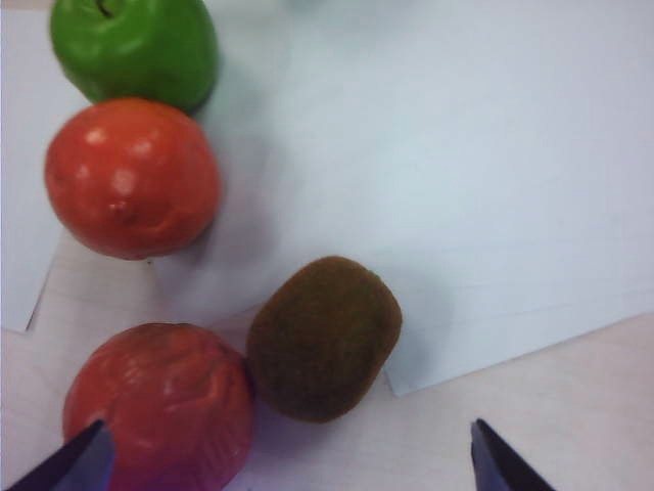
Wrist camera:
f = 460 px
Approach-axis distance from fingertips to the kiwi, please. Give it in centimeters. Round it. Answer: Approximately 7 centimeters.
Alignment to the apple, two components please: lateral and vertical. Give it in centimeters. Round it. Answer: Move the gripper 8 centimeters to the left and 5 centimeters up.
what's the forward distance to the orange from the fingertips along the tool axis
Give it in centimeters. Round it. Answer: I'd say 5 centimeters.
What left-right shift would put the TCP in line with the orange? Give it in centimeters. Round it. Answer: 6 centimeters to the left, more or less.
Would the tool's pointing direction hit within 2 centimeters of the kiwi? True or false? Answer: false
